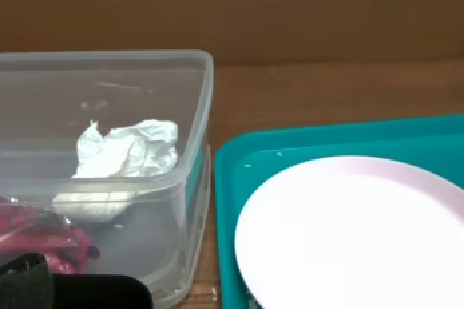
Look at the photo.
Operator: Is the large plate at pixel x=368, y=244 located at the right of the gripper, in this picture?
Robot: Yes
Operator: From this vantage point, how far off is the large plate at pixel x=368, y=244? A rough figure will do. Use a full sentence.
Robot: The distance from the camera to the large plate at pixel x=368, y=244 is 0.31 metres.
